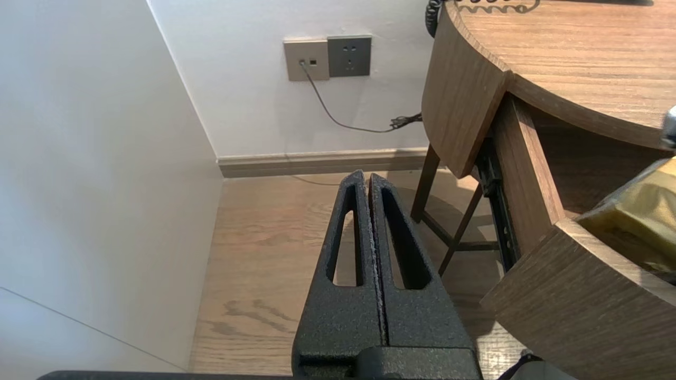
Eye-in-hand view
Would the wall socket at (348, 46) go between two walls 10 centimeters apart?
Yes.
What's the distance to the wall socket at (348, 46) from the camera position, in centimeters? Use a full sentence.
The z-distance from the camera to the wall socket at (348, 46) is 64.3 centimeters.
